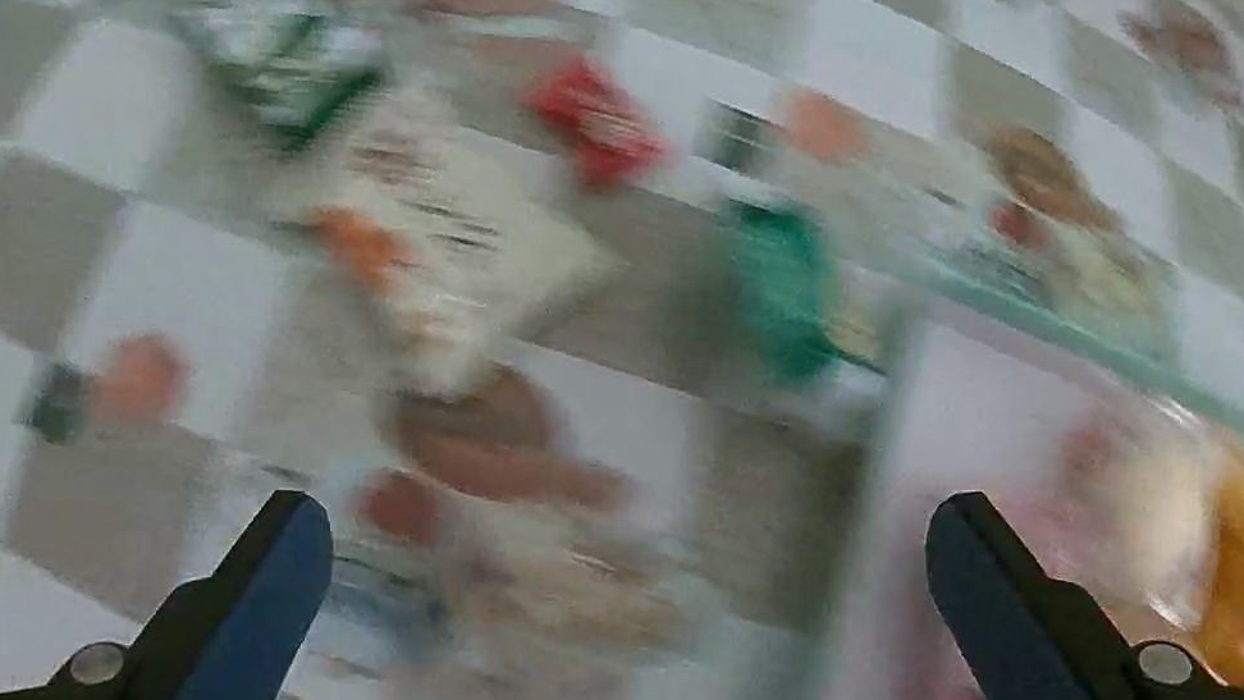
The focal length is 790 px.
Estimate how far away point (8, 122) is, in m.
0.218
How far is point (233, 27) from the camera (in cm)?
22.1
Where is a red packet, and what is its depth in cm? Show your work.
Location: (580, 100)
Edges: (567, 143), (630, 98)
Size in pixels = sqrt((630 - 567)^2 + (143 - 98)^2) = 77 px
Actual size: about 2.5 cm
Depth = focal length * actual size / size in pixels = 790 * 2.5 / 77 = 25.6 cm
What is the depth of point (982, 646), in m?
0.088
